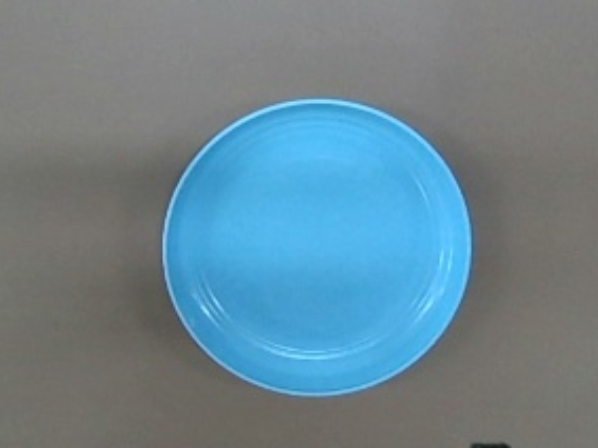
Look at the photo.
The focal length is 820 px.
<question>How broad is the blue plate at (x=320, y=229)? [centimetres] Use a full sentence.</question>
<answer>The physical width of the blue plate at (x=320, y=229) comes out to 19.5 centimeters.</answer>
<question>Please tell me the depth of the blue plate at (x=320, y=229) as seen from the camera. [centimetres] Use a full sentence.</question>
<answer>The z-distance from the camera to the blue plate at (x=320, y=229) is 53.7 centimeters.</answer>
